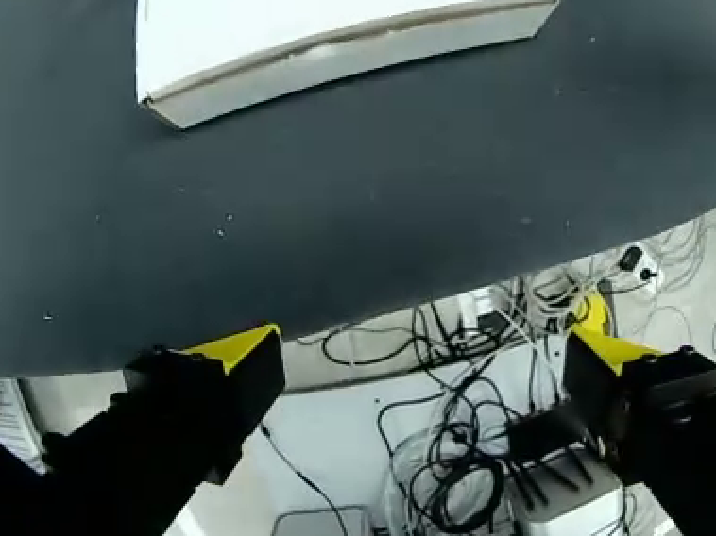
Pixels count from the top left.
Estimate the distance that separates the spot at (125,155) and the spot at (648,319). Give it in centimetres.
122.3
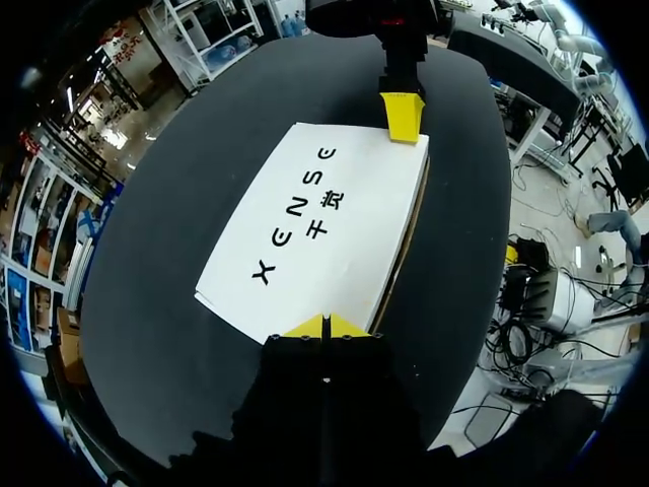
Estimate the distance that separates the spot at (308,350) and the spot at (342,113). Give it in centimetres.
27.6
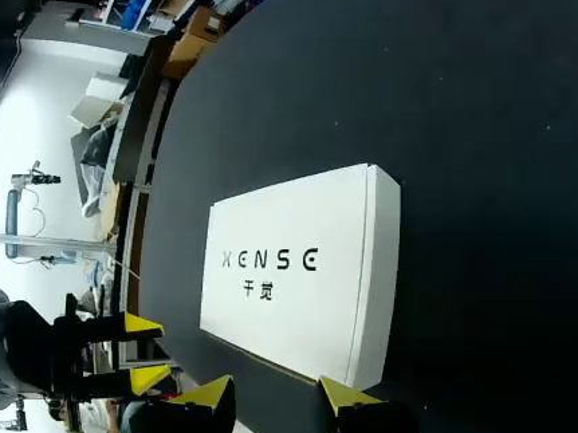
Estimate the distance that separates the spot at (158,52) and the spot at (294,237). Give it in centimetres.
232.7
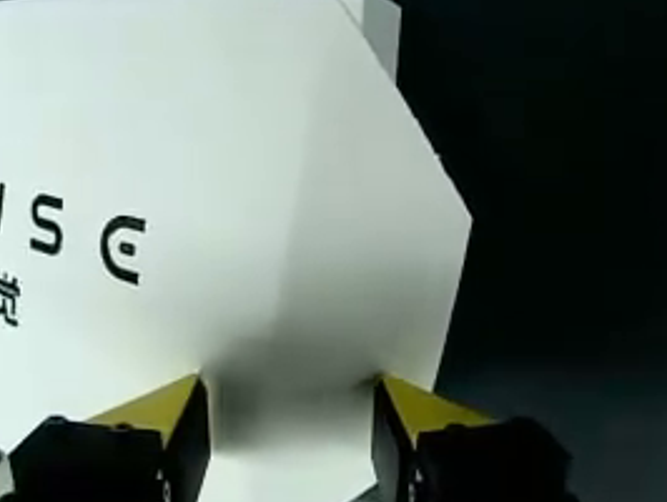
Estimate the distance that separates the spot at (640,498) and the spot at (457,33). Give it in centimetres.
16.4
